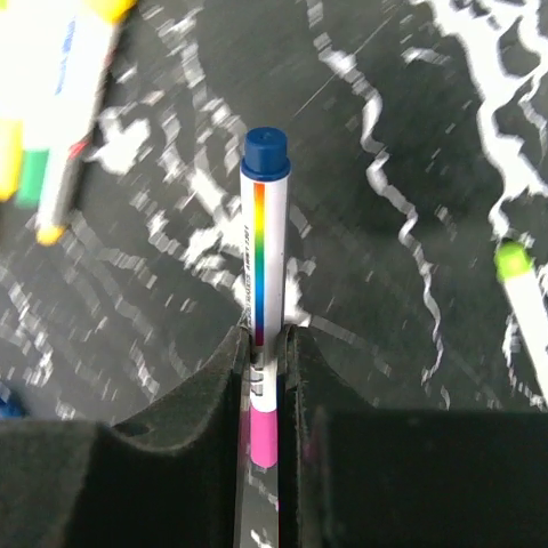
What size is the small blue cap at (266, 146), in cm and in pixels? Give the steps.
True size ≈ 1.1 cm
Opposite edges: (266, 127), (266, 180)
Size in the image = 180 − 127 = 53 px
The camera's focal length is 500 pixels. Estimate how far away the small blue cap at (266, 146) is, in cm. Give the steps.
Depth = focal length × true size / size in the image = 500 × 1.1 / 53 = 10.4 cm
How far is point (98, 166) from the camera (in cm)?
19.0
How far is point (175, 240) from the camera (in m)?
0.201
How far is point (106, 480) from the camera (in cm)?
3.7
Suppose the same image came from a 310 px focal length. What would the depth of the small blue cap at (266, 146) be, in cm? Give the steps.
Depth = focal length × true size / size in the image = 310 × 1.1 / 53 = 6.4 cm
